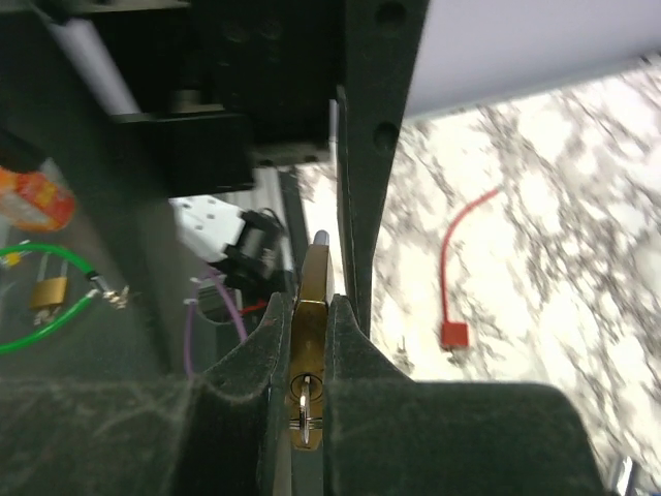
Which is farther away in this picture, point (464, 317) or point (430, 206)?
My answer is point (430, 206).

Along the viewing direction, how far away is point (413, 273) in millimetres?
Approximately 578 millimetres.

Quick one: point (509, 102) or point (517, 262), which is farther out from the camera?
That would be point (509, 102).

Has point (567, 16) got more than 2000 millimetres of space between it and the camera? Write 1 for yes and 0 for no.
0

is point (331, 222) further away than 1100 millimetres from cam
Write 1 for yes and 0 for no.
0

